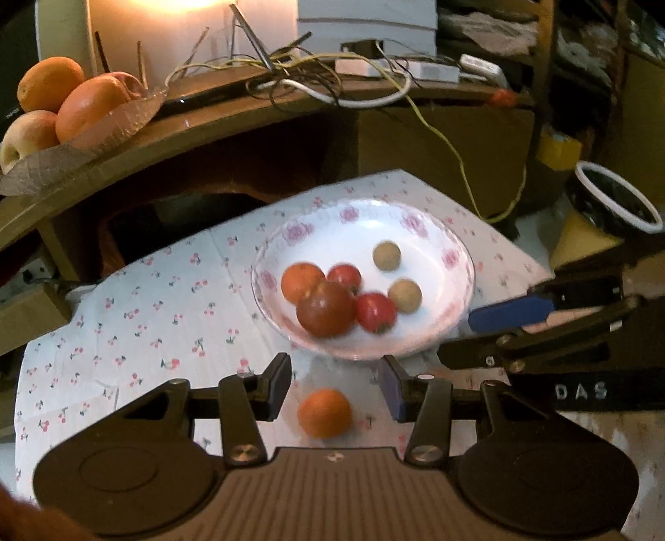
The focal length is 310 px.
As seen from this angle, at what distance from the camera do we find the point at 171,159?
1.224 ft

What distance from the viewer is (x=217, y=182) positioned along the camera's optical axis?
1.172ft

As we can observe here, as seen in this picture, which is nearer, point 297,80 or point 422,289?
point 422,289

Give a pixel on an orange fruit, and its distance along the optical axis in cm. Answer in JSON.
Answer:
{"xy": [301, 281], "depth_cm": 23.8}

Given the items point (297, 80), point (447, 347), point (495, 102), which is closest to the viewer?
point (447, 347)

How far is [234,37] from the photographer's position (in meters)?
0.479

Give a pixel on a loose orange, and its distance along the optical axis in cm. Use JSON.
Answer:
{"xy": [325, 412], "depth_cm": 17.6}

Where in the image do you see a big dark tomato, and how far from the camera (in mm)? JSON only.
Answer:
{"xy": [326, 309], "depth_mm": 209}

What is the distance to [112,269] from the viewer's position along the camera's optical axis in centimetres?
32.2

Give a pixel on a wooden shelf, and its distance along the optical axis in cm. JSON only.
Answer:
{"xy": [258, 108], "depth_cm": 28.0}

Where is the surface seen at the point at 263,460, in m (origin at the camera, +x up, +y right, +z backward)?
(-0.036, -0.015, -0.056)

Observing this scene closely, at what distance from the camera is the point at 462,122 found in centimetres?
42.1

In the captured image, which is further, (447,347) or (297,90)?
(297,90)

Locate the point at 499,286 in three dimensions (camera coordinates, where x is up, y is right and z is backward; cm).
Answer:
(0.2, 15.7, -26.6)

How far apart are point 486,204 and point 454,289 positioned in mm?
409

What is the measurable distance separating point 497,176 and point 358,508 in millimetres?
640

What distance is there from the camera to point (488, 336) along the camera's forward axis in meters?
0.137

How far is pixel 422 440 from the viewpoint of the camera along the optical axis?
65mm

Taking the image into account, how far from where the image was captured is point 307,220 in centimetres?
30.1

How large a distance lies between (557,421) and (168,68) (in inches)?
30.13

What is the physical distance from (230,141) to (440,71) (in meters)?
0.413

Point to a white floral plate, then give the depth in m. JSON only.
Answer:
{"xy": [441, 329], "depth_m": 0.204}
